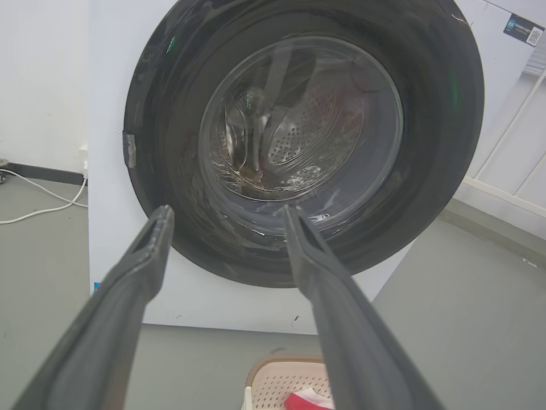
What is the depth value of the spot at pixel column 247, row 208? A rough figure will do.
20 in

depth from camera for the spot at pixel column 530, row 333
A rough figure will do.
40 in

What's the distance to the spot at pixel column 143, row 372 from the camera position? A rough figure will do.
22 in

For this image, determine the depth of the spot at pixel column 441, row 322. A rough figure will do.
37 in

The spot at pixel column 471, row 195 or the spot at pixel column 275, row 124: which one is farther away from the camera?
The spot at pixel column 471, row 195

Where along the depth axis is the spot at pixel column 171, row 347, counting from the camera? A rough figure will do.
24 in

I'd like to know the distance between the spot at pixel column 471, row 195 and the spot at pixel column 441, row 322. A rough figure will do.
50 in

